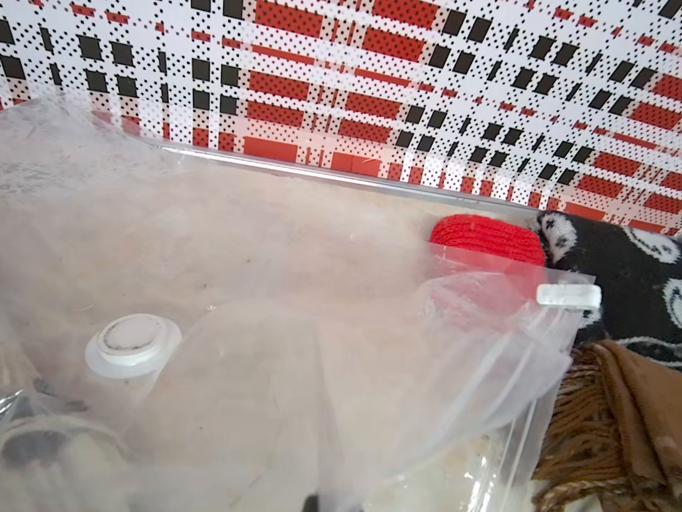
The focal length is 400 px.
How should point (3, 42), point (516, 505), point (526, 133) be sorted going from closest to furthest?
point (516, 505) → point (3, 42) → point (526, 133)

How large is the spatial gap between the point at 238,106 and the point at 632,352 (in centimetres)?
47.4

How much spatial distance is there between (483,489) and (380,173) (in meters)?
0.38

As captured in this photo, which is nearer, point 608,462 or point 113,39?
point 608,462

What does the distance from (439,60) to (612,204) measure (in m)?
0.36

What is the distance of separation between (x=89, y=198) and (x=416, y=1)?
37.3 centimetres

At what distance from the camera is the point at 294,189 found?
46.7 centimetres

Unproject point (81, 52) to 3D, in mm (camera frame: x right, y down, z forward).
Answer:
(-274, -199, 426)

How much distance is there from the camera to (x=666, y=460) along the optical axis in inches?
11.30

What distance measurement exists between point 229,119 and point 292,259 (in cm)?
20.8

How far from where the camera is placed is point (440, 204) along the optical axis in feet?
1.72

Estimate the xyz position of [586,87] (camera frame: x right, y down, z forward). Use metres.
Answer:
(0.295, -0.188, 0.515)

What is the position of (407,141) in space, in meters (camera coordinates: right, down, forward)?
(0.086, -0.139, 0.545)

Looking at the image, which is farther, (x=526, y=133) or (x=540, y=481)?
(x=526, y=133)

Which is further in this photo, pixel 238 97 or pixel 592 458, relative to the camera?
pixel 238 97

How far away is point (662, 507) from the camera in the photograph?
286 millimetres

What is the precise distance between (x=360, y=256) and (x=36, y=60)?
0.39 m

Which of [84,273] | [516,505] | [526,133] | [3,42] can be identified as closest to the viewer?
[516,505]

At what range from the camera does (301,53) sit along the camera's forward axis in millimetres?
454

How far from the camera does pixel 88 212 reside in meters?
0.37

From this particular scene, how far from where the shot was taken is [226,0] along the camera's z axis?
41.2 centimetres

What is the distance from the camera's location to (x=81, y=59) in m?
0.43

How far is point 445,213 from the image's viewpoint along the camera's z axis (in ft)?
1.68
